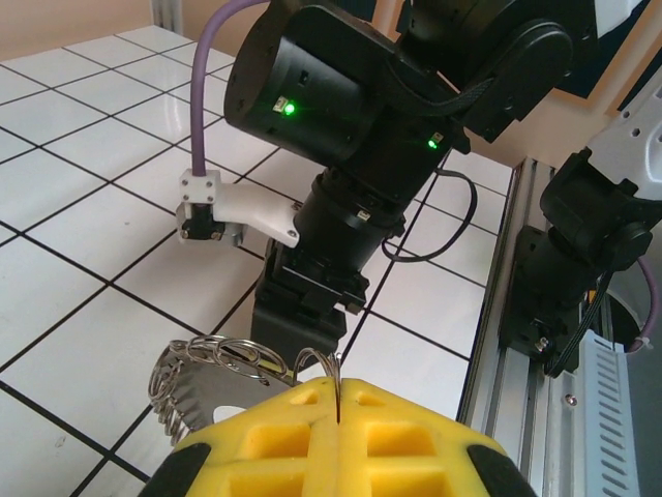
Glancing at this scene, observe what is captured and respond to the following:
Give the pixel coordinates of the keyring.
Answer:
(212,378)

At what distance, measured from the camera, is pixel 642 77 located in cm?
54.8

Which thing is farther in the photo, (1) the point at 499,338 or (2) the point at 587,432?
(1) the point at 499,338

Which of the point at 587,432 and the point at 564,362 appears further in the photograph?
the point at 564,362

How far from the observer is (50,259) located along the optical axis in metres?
0.345

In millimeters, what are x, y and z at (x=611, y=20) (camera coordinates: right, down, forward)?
(132, -107, 189)

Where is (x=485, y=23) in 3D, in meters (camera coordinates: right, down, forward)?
(0.066, -0.096, 0.171)

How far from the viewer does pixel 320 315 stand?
0.252 m

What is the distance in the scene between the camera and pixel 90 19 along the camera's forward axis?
671mm

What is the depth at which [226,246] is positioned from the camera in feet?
1.298

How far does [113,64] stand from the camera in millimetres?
616

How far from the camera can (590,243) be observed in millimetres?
338

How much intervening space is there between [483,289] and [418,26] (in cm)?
29.4

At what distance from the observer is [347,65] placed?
179 millimetres

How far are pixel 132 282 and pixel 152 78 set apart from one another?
1.315ft

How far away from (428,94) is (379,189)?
0.054m

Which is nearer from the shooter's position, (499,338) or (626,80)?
(499,338)

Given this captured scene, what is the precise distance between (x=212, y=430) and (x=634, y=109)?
37.7cm
